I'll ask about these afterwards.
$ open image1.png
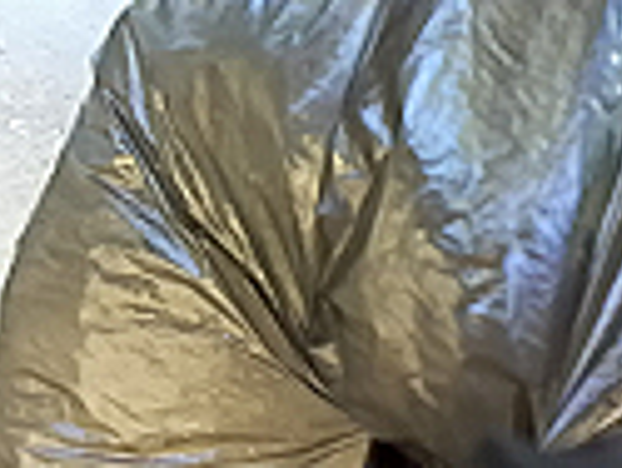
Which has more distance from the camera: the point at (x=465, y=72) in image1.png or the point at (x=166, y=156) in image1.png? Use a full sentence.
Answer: Of the point at (x=166, y=156) in image1.png and the point at (x=465, y=72) in image1.png, the camera is farther from the point at (x=166, y=156) in image1.png.
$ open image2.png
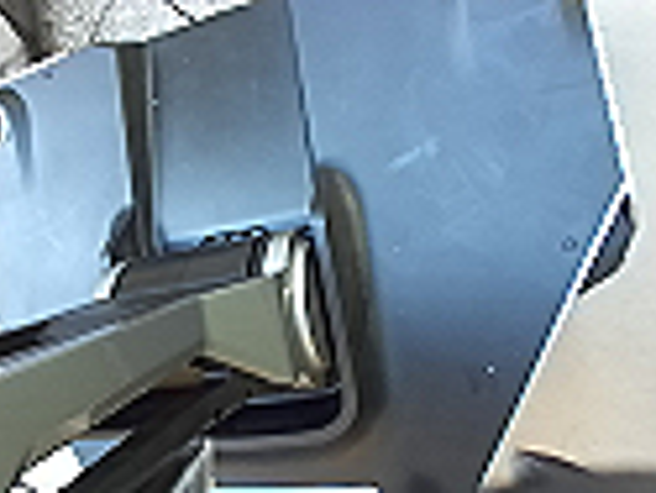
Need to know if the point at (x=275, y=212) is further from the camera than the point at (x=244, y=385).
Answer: yes
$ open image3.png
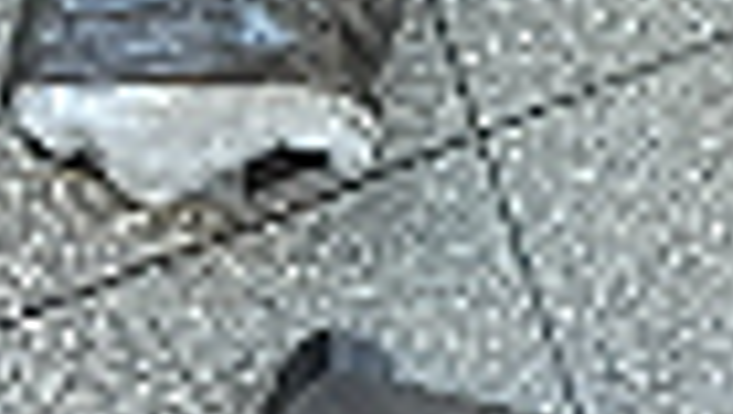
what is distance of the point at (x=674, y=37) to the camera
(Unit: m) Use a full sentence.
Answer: From where the picture was taken, the point at (x=674, y=37) is about 0.991 metres away.
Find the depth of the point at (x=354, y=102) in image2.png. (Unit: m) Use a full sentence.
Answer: The range from the camera to the point at (x=354, y=102) in image2.png is 0.419 metres.
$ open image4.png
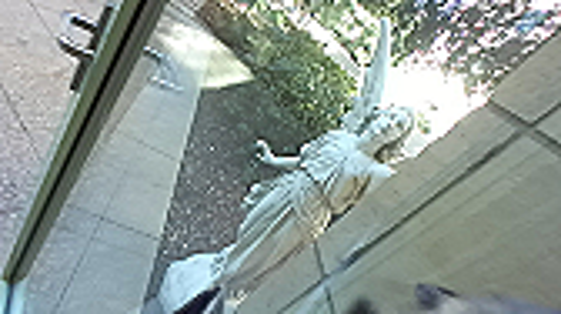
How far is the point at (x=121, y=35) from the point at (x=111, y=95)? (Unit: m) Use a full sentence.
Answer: The straight-line distance between the point at (x=121, y=35) and the point at (x=111, y=95) is 0.161 metres.
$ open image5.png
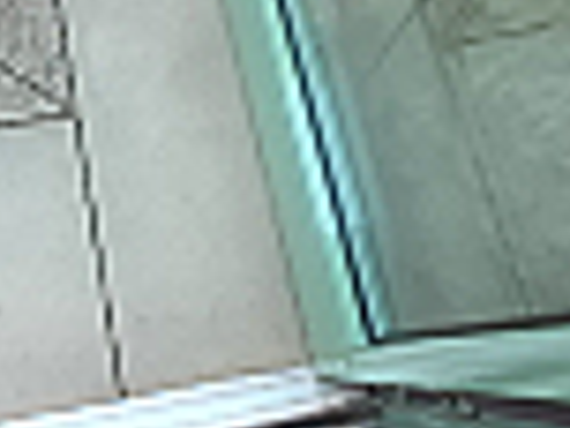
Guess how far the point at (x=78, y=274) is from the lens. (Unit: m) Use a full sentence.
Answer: The estimated depth of the point at (x=78, y=274) from the camera is 1.088 metres.
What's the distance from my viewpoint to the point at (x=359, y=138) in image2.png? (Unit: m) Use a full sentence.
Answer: Along the camera's viewing axis, the point at (x=359, y=138) in image2.png is 0.414 metres out.
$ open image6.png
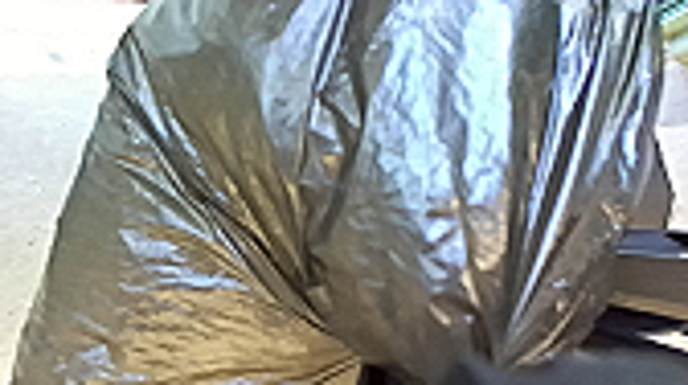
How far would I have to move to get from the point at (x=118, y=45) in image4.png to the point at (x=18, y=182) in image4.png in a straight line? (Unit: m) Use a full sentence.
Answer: The estimated distance from the point at (x=18, y=182) in image4.png to the point at (x=118, y=45) in image4.png is 1.095 metres.
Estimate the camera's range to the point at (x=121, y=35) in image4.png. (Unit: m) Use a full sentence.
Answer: The point at (x=121, y=35) in image4.png has a depth from the camera of 0.559 metres.
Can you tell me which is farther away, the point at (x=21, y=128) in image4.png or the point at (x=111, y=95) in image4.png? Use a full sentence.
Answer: Of the point at (x=21, y=128) in image4.png and the point at (x=111, y=95) in image4.png, the camera is farther from the point at (x=21, y=128) in image4.png.
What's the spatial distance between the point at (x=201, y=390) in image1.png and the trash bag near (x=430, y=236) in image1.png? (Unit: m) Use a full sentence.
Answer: The trash bag near (x=430, y=236) in image1.png lies at a distance from the point at (x=201, y=390) in image1.png of about 0.084 metres.
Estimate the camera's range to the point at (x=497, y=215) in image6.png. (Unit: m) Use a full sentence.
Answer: Judging by eye, the point at (x=497, y=215) in image6.png is 0.120 metres from the camera.
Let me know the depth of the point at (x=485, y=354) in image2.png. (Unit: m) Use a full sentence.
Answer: In camera coordinates, the point at (x=485, y=354) in image2.png has a depth of 0.371 metres.
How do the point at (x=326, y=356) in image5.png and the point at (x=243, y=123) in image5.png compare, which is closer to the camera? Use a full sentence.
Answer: Weighing the point at (x=326, y=356) in image5.png against the point at (x=243, y=123) in image5.png for camera distance, the nearer is the point at (x=326, y=356) in image5.png.
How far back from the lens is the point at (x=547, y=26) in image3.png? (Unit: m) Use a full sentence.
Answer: The point at (x=547, y=26) in image3.png has a depth from the camera of 0.953 metres.
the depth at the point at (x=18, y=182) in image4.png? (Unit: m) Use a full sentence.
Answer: Seen from the camera, the point at (x=18, y=182) in image4.png lies at a depth of 1.261 metres.
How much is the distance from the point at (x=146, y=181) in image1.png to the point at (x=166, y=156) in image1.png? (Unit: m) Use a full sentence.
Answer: distance from the point at (x=146, y=181) in image1.png to the point at (x=166, y=156) in image1.png is roughly 0.010 metres
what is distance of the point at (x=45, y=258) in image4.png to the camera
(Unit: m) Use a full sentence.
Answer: The point at (x=45, y=258) in image4.png sits 1.045 metres from the camera.
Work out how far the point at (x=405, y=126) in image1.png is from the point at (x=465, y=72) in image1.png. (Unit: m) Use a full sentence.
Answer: distance from the point at (x=405, y=126) in image1.png to the point at (x=465, y=72) in image1.png is roughly 0.024 metres
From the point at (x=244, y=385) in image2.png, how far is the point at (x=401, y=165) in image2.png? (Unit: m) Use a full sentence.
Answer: The point at (x=401, y=165) in image2.png lies at a distance from the point at (x=244, y=385) in image2.png of about 0.222 metres.
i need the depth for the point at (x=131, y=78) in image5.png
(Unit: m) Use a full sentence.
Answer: Judging by eye, the point at (x=131, y=78) in image5.png is 1.161 metres from the camera.
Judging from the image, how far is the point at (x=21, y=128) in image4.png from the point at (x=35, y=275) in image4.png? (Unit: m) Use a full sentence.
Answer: The distance of the point at (x=21, y=128) in image4.png from the point at (x=35, y=275) in image4.png is about 0.761 metres.
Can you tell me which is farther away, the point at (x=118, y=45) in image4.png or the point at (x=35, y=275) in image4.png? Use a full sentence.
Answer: Comparing the point at (x=35, y=275) in image4.png and the point at (x=118, y=45) in image4.png, the more distant object is the point at (x=35, y=275) in image4.png.
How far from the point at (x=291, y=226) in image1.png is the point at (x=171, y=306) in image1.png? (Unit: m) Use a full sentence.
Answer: Between the point at (x=171, y=306) in image1.png and the point at (x=291, y=226) in image1.png, the distance is 0.044 metres.
